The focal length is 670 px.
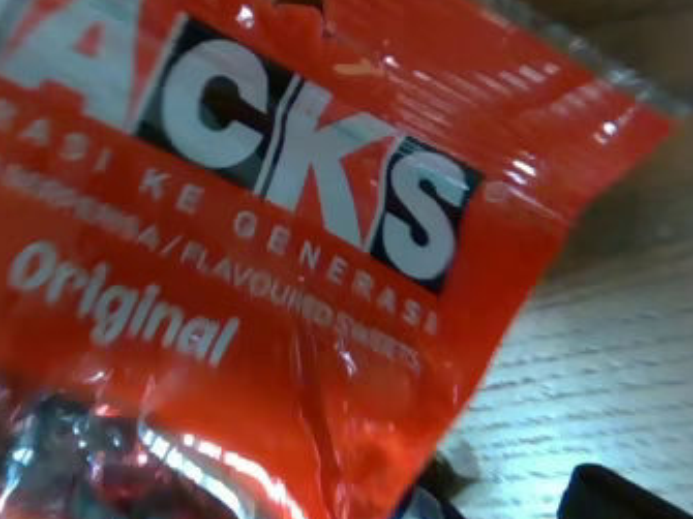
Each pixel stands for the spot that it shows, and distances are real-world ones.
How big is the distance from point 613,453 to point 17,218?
110 mm

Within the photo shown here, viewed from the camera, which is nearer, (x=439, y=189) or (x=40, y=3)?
(x=40, y=3)

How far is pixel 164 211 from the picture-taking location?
85 millimetres

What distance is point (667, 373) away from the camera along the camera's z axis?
0.408 feet

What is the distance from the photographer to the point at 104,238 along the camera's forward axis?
0.083 meters

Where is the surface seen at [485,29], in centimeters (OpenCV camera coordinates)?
(1.9, -3.2, 9.7)

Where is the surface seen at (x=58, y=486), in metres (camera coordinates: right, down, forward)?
(-0.038, 0.031, 0.085)

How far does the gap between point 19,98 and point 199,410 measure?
4.6 centimetres

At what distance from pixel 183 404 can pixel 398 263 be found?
0.118 feet

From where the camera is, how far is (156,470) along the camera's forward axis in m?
0.087

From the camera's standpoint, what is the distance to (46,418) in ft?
0.273

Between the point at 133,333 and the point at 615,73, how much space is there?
0.270 ft

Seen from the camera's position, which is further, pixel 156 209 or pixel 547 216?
pixel 547 216

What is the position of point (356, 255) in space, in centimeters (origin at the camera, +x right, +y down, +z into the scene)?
(0.1, -0.1, 9.5)

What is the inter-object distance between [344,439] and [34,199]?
0.053 metres

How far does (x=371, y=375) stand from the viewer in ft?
0.314

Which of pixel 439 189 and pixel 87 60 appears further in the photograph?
pixel 439 189

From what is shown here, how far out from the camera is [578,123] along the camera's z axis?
104mm

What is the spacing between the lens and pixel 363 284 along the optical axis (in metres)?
0.096

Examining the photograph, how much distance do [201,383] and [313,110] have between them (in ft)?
0.131

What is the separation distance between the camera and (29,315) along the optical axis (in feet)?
0.267
